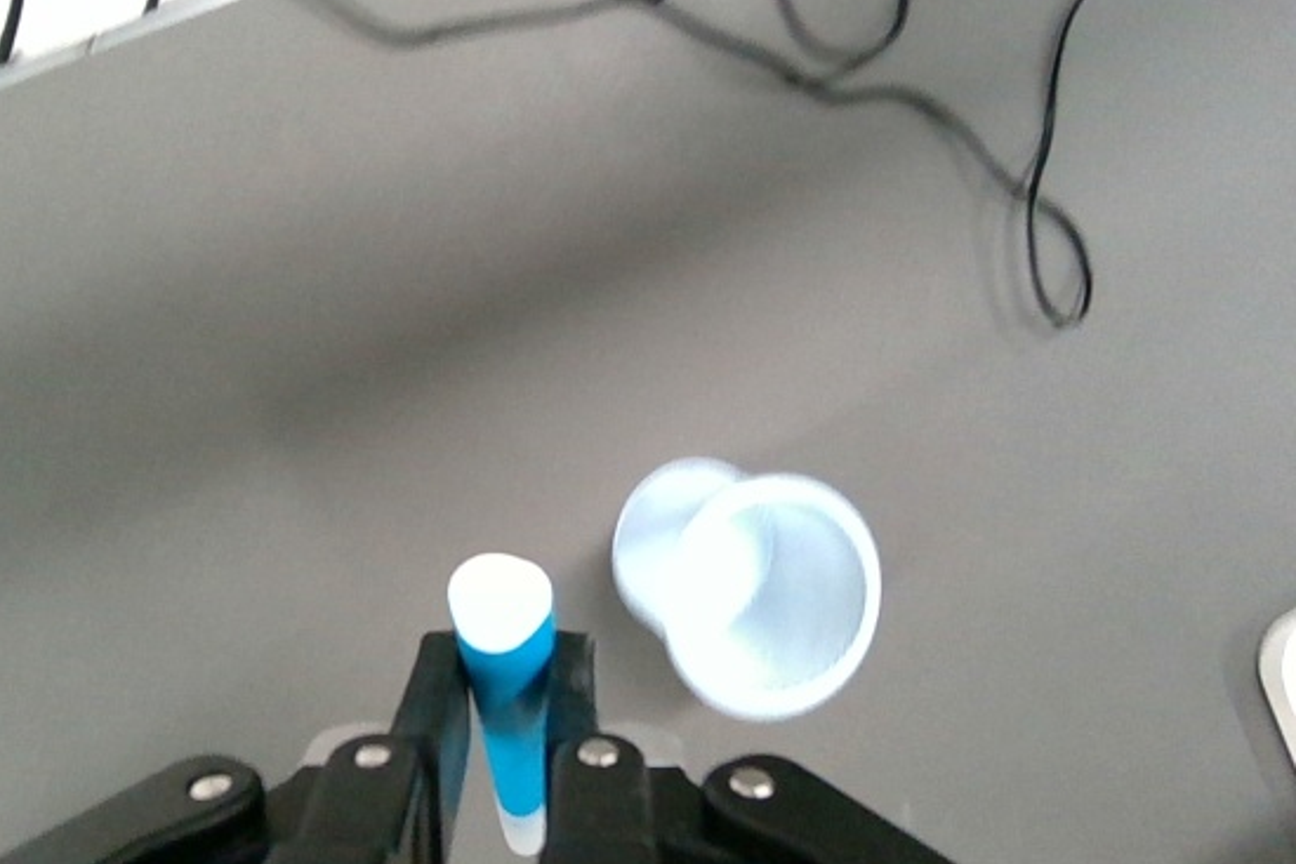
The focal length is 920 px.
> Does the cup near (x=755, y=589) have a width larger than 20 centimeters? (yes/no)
no
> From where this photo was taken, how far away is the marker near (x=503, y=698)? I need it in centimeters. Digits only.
15.3
